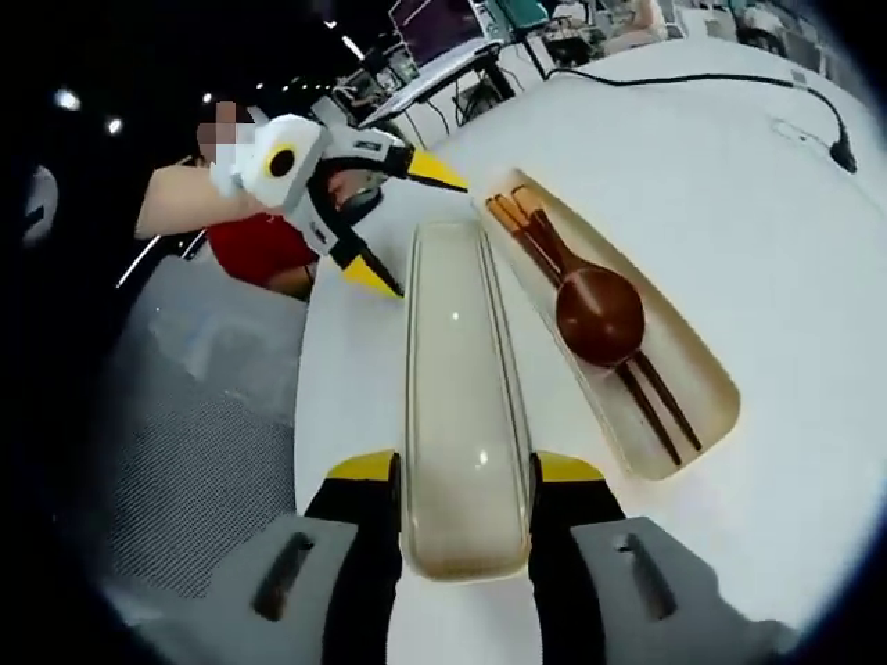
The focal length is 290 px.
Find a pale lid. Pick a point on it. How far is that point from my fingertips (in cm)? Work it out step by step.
Where the fingertips would meet: pixel (482, 444), depth ≈ 12.8 cm
Pale lid: pixel (458, 401), depth ≈ 13.7 cm
Forward = object depth − fingertip depth = 13.7 − 12.8 = 0.9 cm
Right of the fingertips ≈ -1.2 cm
Down from the fingertips ≈ -1.9 cm
Total distance = √(forward² + right² + down²) = √(0.9² + (-1.2)² + (-1.9)²) = 2.4 cm
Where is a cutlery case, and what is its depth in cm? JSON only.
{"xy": [693, 416], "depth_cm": 8.8}
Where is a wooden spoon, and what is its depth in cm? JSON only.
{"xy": [599, 317], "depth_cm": 11.1}
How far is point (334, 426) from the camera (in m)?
0.22
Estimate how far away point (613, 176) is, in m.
0.19
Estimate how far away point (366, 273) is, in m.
0.22
